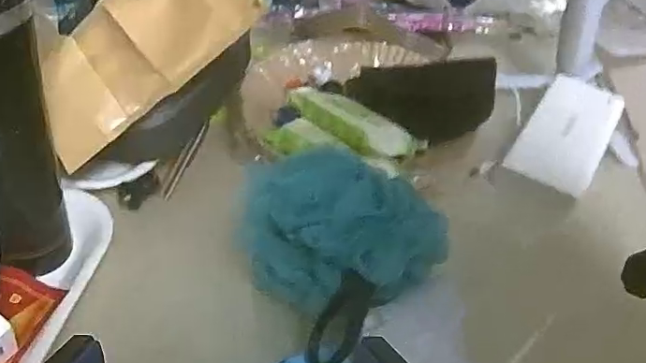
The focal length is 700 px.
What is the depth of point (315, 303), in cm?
42.6
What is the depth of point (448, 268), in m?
0.49
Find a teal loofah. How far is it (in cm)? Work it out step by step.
Location: (320, 212)
Edges: (243, 245), (434, 210)
Apparent size = √((434 - 243)² + (245 - 210)²) = 194 px
Actual size ≈ 12.4 cm
Distance from the camera = focal length · actual size / apparent size = 700 · 12.4 / 194 = 44.7 cm
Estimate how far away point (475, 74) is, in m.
0.59
